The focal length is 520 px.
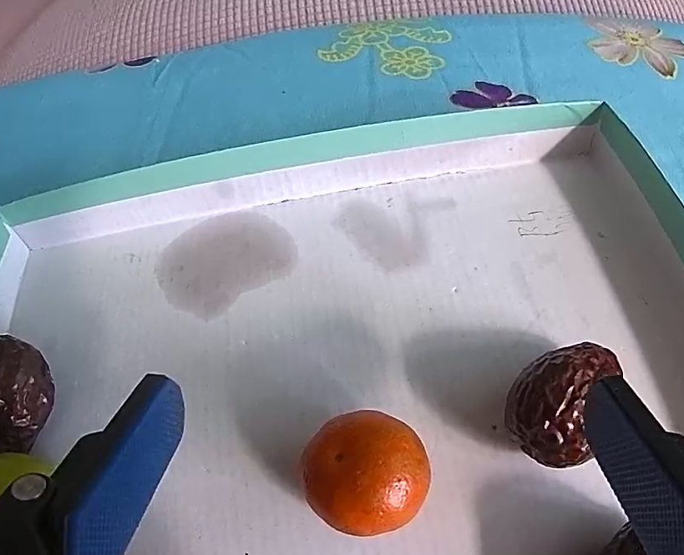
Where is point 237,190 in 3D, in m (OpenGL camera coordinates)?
(-0.046, 0.037, -0.218)

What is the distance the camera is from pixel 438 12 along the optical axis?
34.8cm

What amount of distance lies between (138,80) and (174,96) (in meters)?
0.045

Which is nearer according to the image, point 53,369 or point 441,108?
point 53,369

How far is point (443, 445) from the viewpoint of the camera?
0.156m

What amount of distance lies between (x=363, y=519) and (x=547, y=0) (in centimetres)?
39.2

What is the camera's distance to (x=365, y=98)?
0.857ft

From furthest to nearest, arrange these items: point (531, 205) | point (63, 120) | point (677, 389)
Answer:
point (63, 120)
point (531, 205)
point (677, 389)

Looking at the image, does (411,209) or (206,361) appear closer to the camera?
(206,361)

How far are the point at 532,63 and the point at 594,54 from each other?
0.154 feet

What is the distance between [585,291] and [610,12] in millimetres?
303

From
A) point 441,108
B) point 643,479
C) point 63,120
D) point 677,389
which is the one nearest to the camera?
point 643,479

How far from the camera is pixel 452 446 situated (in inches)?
6.12

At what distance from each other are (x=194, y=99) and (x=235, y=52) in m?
0.053

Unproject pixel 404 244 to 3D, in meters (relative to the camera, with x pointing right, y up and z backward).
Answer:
(0.025, 0.013, -0.204)

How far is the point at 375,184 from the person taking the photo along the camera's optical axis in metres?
0.222

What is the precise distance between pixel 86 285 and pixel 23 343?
0.052m

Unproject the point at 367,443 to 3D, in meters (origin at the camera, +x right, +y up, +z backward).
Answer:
(0.006, -0.044, -0.129)

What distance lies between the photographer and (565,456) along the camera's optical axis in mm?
128

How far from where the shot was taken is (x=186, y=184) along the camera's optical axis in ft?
0.698

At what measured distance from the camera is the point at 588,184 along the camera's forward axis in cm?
20.9

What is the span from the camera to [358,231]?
0.687ft

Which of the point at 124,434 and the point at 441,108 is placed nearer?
the point at 124,434
